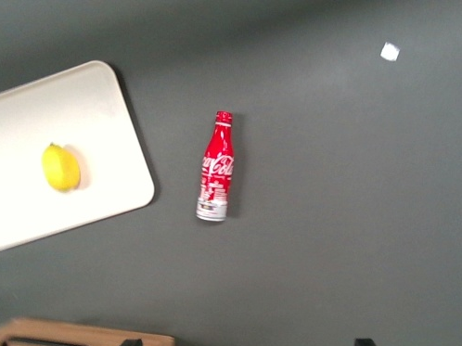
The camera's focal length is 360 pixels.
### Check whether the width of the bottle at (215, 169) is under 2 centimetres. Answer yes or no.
no

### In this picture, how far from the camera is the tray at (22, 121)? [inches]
Roughly 25.3 inches from the viewpoint.

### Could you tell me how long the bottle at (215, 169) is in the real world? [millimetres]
188 millimetres.

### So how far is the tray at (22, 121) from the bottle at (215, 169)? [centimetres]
Roughly 37.4 centimetres in a straight line.

